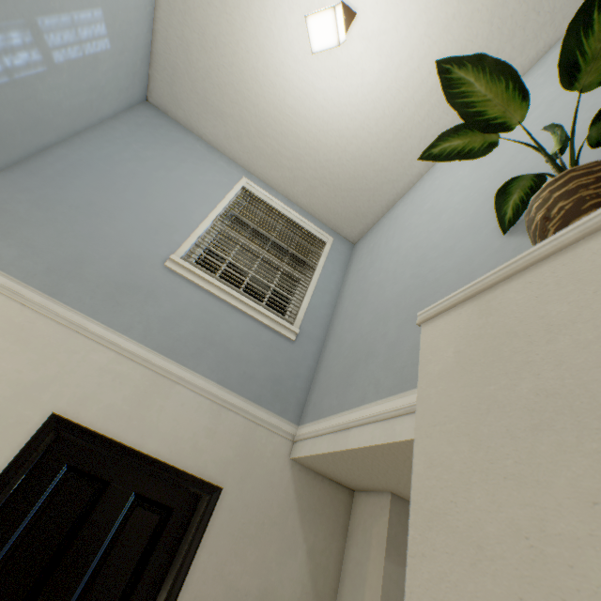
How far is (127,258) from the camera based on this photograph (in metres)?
2.41

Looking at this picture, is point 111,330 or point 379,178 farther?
point 379,178

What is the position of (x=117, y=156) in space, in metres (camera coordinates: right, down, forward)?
(-1.72, -1.36, 2.84)

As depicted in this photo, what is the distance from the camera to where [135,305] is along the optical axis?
2271 millimetres

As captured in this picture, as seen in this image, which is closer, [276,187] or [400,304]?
[400,304]

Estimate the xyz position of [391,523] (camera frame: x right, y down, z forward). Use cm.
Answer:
(60, 147, 198)

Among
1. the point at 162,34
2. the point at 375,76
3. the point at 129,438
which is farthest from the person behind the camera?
the point at 162,34

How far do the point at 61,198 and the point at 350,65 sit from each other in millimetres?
2641

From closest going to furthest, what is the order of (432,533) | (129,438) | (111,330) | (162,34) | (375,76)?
(432,533)
(129,438)
(111,330)
(375,76)
(162,34)

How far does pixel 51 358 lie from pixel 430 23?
355cm

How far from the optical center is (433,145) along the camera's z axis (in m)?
1.45

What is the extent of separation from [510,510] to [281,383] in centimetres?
214

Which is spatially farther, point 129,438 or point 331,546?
point 331,546

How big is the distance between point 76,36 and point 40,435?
9.01 ft

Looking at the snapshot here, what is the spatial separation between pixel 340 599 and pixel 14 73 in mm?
4043

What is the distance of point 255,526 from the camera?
6.47 ft

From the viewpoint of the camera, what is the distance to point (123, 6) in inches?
95.1

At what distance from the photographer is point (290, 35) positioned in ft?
8.42

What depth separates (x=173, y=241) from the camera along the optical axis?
2.69 meters

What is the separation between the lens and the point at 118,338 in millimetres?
2111

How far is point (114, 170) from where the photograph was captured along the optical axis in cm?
274

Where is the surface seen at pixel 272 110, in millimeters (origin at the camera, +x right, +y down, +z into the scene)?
(-281, -1928, 3047)

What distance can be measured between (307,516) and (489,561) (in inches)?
80.1
